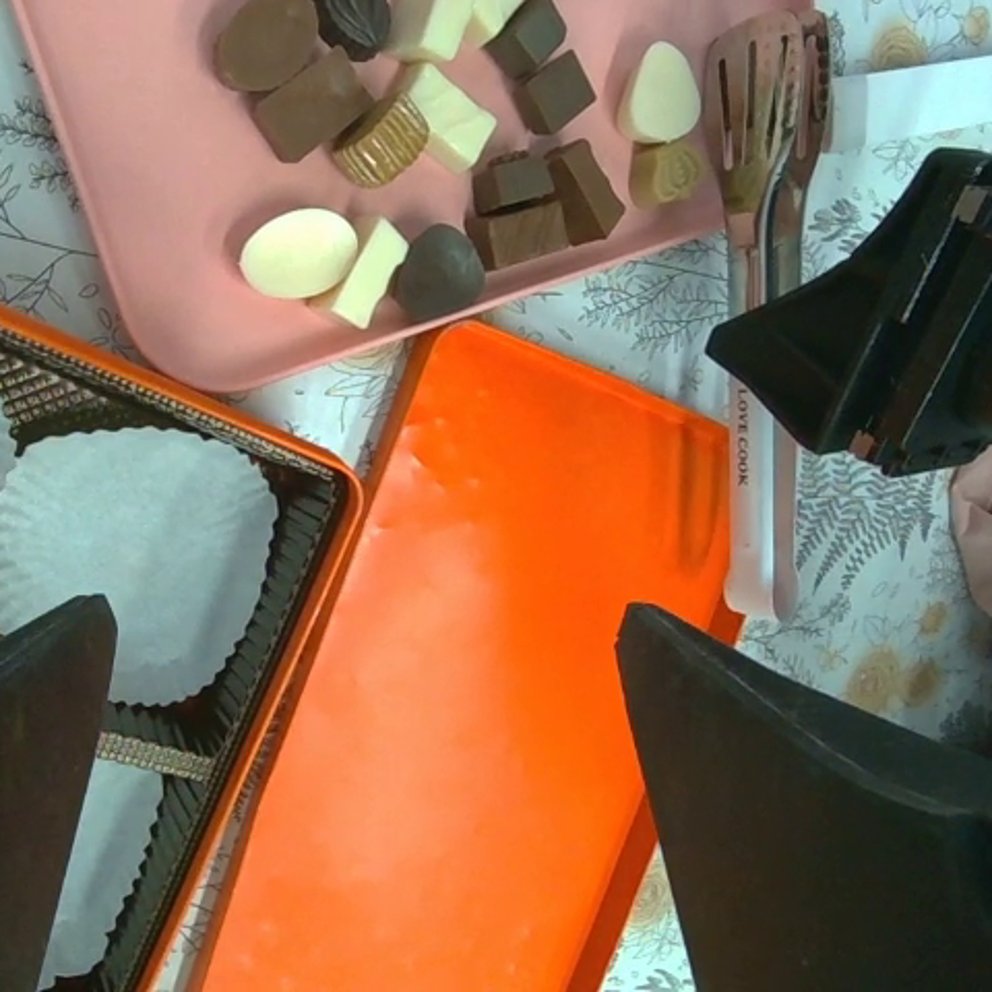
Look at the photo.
Between the chocolate at (315, 108) and the orange tray at (447, 842), the one lying at greater depth is the orange tray.
Measured in 3D, the distance from the rounded-square pink tray at (180, 176) to the chocolate at (315, 108) is 2 in.
The estimated depth of the rounded-square pink tray at (180, 176) from the camera is 11 in.
